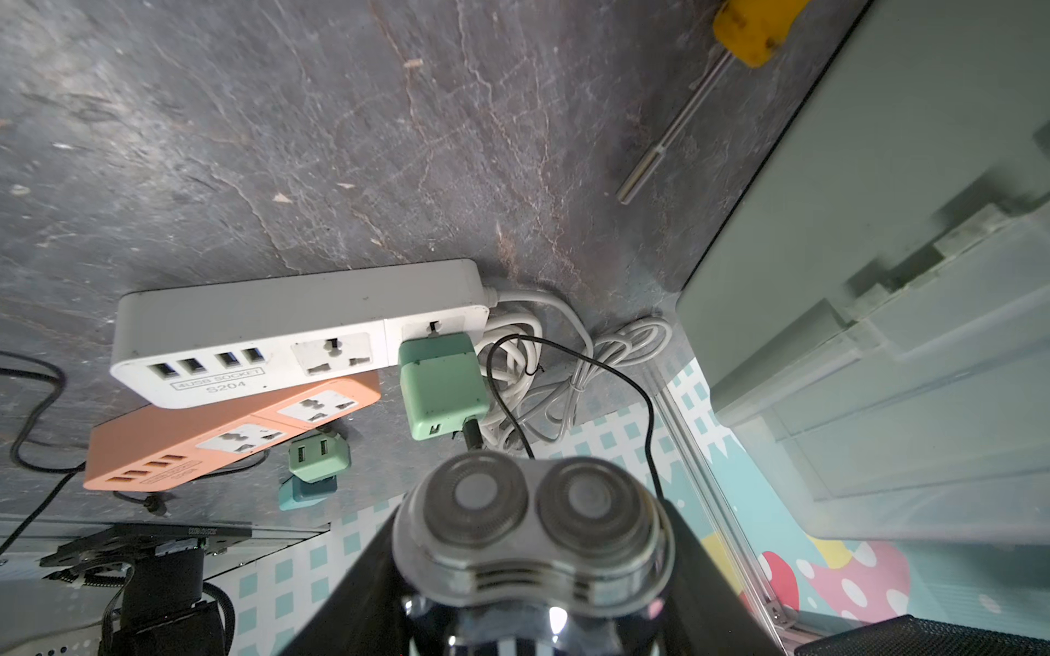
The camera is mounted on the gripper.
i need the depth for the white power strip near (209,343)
153 millimetres
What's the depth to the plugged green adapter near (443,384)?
194 millimetres
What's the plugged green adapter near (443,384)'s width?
41 millimetres
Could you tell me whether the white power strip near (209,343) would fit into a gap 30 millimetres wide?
No
